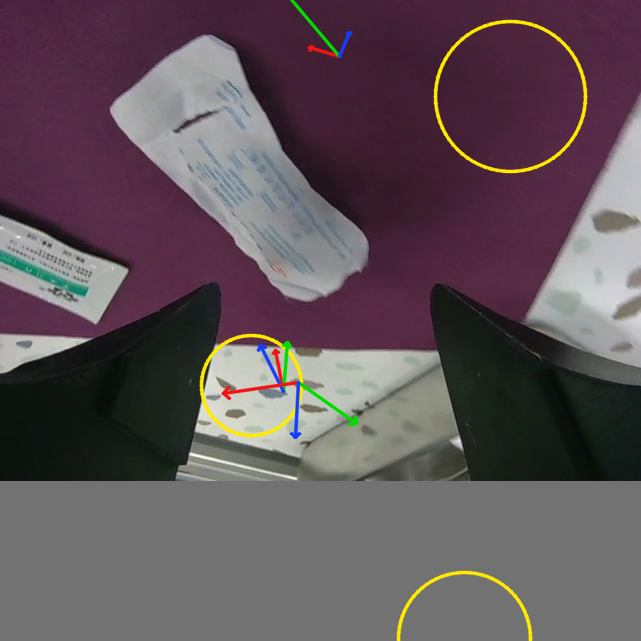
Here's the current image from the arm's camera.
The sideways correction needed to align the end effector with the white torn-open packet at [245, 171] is 1.1 inches to the left.
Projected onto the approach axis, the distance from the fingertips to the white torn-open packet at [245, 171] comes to 1.3 inches.
